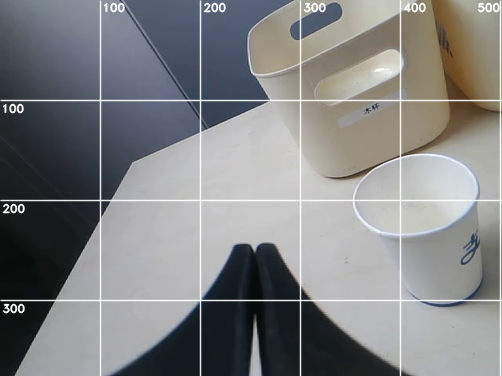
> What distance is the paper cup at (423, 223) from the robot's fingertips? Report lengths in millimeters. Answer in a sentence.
Measured from the fingertips, the paper cup at (423, 223) is 225 mm away.
